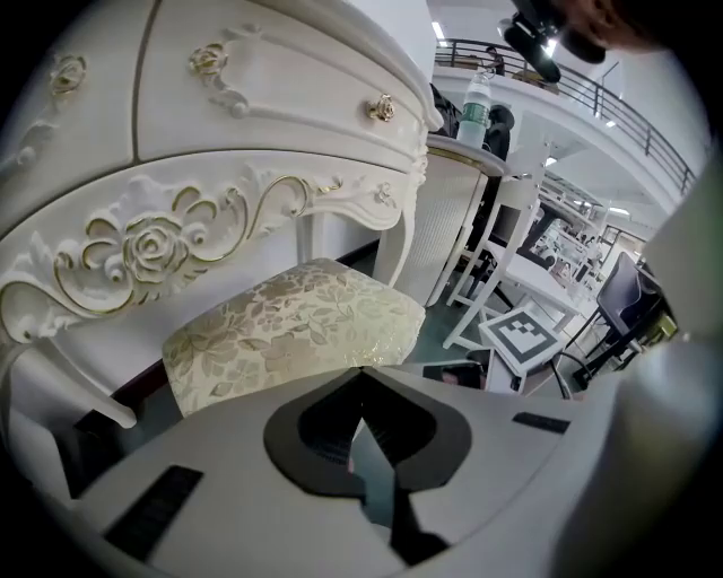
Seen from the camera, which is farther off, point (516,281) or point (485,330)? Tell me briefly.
Farther: point (516,281)
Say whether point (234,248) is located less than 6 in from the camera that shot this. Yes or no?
Yes.
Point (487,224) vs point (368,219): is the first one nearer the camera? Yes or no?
No.
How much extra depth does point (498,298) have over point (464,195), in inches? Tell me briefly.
My estimate is 21.9 in.
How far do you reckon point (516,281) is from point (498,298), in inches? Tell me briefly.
roughly 33.6 in
